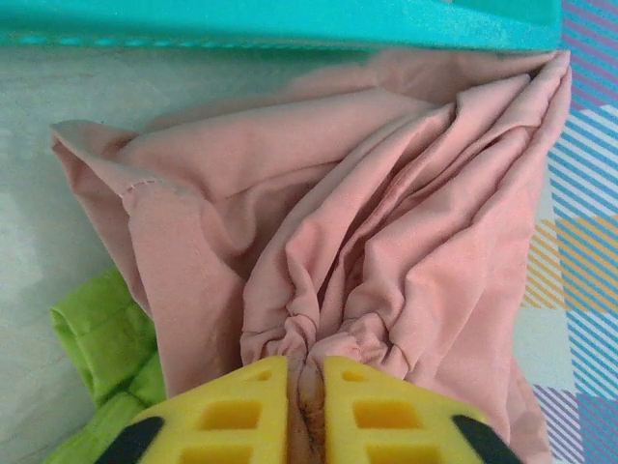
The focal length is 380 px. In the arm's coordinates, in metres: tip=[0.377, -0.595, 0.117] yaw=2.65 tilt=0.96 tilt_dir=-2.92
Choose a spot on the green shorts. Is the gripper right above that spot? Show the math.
Green shorts: at (104, 338)
Where the gripper would land: (306, 376)
Offset right in the picture ~ -0.026 m
Offset up in the picture ~ 0.006 m
Picture right, in the arm's axes = (cos(yaw), sin(yaw)) = (cos(2.65), sin(2.65)) = (-0.882, 0.472)
Picture up, in the arm's axes = (-sin(yaw), cos(yaw)) = (-0.472, -0.882)
Move = offset right * picture right + offset up * picture up = -0.026 * (-0.882, 0.472) + 0.006 * (-0.472, -0.882) = (0.020, -0.018) m
Target = tip + move = (0.377, -0.595) + (0.020, -0.018) = (0.397, -0.613) m
Length of the move = sqrt(0.020**2 + (-0.018)**2) = 0.027 m
Lined up (within 0.02 m)? 0.027 >= 0.02, so no
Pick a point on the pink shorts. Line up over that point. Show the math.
Pink shorts: at (387, 213)
Where the gripper would land: (306, 376)
Offset right in the picture ~ 0.042 m
Offset up in the picture ~ 0.046 m
Picture right, in the arm's axes = (cos(yaw), sin(yaw)) = (cos(2.65), sin(2.65)) = (-0.882, 0.472)
Picture up, in the arm's axes = (-sin(yaw), cos(yaw)) = (-0.472, -0.882)
Move = offset right * picture right + offset up * picture up = 0.042 * (-0.882, 0.472) + 0.046 * (-0.472, -0.882) = (-0.059, -0.021) m
Target = tip + move = (0.377, -0.595) + (-0.059, -0.021) = (0.318, -0.616) m
Length of the move = sqrt((-0.059)**2 + (-0.021)**2) = 0.063 m
Lined up before moving (within 0.02 m)? 0.063 >= 0.02, so no
